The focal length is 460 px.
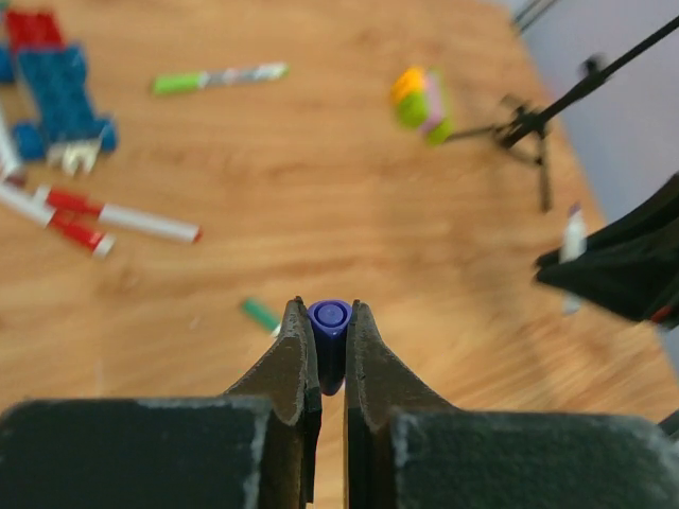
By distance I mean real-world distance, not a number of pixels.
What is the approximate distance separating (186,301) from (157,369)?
2.07 inches

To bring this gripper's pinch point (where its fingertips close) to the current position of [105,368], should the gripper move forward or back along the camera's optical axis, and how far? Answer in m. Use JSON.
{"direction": "forward", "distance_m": 0.145}

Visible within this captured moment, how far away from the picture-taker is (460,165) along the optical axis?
572mm

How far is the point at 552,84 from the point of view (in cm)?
80.7

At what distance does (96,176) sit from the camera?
33.7 centimetres

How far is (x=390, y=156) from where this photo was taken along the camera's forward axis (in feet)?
1.679

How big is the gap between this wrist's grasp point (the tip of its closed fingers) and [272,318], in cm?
22.0

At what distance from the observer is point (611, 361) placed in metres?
0.583

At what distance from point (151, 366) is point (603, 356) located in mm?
537

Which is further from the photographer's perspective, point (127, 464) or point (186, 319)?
point (186, 319)

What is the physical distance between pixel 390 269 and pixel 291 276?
11.0 centimetres

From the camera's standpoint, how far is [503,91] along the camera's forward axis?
69.9 centimetres

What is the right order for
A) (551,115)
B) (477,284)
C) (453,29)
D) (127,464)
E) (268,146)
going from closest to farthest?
(127,464) < (268,146) < (477,284) < (551,115) < (453,29)

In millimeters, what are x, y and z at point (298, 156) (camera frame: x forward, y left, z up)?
(443, 39, 95)

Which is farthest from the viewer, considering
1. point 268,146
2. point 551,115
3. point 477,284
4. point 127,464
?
point 551,115

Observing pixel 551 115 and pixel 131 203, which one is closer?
pixel 131 203

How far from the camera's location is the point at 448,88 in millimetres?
625

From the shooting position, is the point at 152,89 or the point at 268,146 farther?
the point at 268,146

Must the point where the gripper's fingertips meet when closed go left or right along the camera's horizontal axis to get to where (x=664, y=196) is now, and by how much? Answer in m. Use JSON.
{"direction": "right", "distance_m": 0.229}

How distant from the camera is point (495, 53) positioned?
2.415 ft

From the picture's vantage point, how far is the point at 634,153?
716 millimetres

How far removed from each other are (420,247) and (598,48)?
549 mm

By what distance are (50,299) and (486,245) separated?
437 mm

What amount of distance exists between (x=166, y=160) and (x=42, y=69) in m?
0.101

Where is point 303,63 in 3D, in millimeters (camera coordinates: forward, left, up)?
(496, 39, 207)

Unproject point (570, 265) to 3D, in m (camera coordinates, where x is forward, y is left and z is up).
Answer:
(0.342, -0.173, -0.008)

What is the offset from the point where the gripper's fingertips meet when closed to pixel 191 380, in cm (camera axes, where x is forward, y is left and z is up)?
(16.9, 10.2, -6.9)
